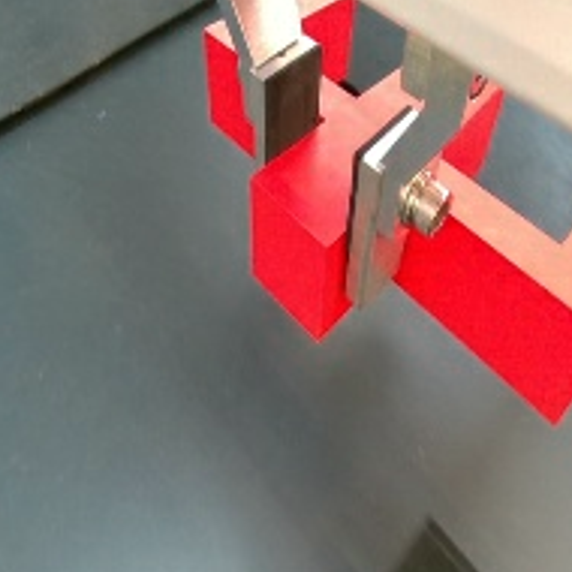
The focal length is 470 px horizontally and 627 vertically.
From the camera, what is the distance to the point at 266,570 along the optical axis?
0.577ft

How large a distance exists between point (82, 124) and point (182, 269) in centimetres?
10.6

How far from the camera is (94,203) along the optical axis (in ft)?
0.848

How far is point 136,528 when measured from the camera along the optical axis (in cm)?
18.1

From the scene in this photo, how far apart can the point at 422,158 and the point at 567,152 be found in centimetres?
17.8

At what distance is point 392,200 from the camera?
12.3cm

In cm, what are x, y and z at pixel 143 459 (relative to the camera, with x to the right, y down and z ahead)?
(-5.9, 5.4, 19.4)

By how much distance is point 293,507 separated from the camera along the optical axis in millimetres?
188

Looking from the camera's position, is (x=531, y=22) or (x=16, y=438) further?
(x=16, y=438)

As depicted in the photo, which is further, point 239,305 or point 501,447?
point 239,305

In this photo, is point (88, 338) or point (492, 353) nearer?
point (492, 353)

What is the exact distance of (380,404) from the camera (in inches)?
8.29

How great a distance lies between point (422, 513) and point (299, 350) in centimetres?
7.6

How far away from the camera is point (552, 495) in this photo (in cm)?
19.4

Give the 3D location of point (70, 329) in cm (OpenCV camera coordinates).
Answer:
(-10.1, 1.6, 22.1)

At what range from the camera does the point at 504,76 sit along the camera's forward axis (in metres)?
0.069

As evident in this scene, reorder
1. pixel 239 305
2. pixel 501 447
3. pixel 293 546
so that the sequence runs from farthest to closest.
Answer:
pixel 239 305 → pixel 501 447 → pixel 293 546

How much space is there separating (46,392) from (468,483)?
0.607ft

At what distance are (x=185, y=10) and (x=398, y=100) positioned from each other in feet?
0.708

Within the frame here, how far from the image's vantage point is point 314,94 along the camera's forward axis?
0.157 m

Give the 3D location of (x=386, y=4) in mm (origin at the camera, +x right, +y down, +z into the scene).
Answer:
(17, -35, 80)

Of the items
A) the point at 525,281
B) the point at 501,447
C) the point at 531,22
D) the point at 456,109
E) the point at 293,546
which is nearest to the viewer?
the point at 531,22

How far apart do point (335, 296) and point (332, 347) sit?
7.5cm
